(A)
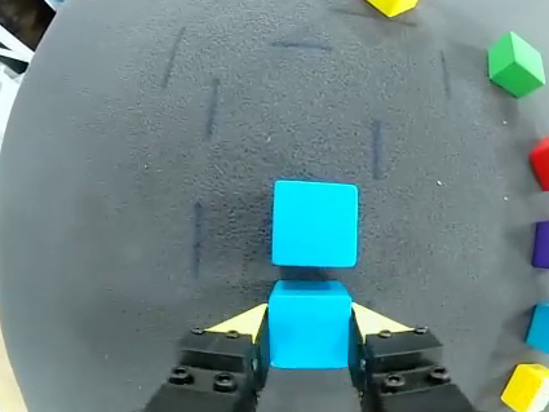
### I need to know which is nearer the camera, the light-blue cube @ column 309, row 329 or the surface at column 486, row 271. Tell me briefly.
The nearer one is the light-blue cube @ column 309, row 329.

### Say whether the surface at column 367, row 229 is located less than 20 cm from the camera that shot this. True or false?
true

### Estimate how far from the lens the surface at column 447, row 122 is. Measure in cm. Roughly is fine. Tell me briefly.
About 12 cm from the camera.

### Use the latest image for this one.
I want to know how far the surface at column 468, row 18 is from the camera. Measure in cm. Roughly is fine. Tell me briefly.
Around 13 cm.

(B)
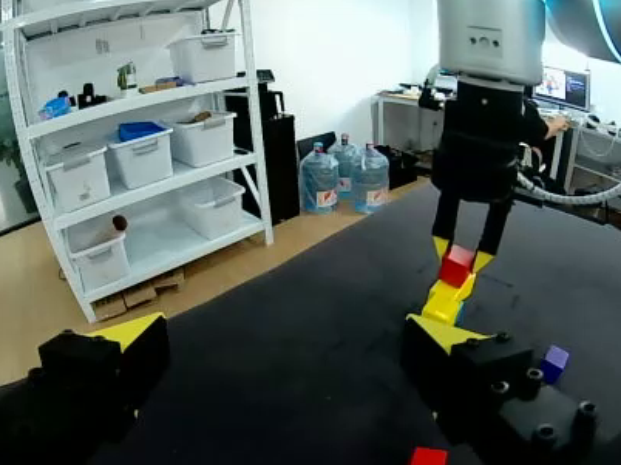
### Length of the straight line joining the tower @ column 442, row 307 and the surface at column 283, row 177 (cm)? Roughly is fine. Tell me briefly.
174 cm or so.

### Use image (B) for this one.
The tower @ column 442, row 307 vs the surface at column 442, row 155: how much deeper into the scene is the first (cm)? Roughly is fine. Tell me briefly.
The tower @ column 442, row 307 is farther by 6 cm.

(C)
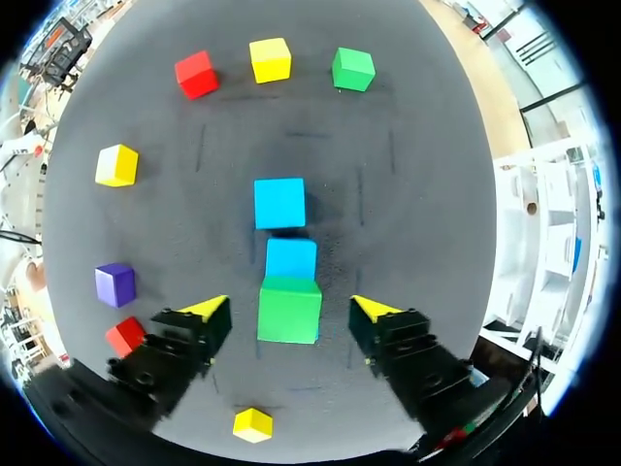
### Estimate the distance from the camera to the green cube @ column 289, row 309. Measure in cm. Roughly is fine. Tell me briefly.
It's about 9 cm away.

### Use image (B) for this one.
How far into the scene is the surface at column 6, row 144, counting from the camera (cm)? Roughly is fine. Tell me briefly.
The depth is 176 cm.

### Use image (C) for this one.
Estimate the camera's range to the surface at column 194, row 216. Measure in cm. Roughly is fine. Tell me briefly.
Looks like 15 cm.

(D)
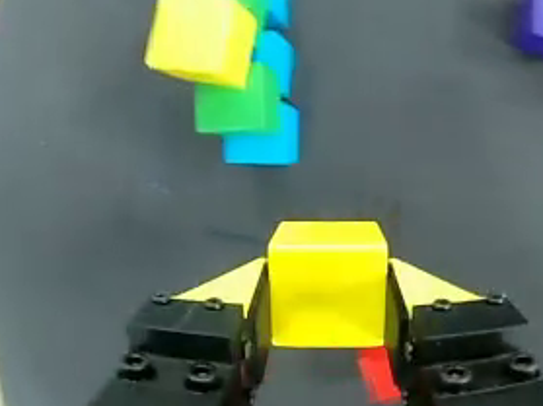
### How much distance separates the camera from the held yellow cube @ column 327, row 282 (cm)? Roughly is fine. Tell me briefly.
10 cm, roughly.

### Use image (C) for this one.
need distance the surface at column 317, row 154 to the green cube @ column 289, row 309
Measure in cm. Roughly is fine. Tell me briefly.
Around 11 cm.

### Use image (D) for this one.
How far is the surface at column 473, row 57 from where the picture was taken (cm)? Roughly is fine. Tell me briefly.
The surface at column 473, row 57 sits about 19 cm away.

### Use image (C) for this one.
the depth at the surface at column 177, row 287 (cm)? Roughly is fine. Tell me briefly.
That's 14 cm.

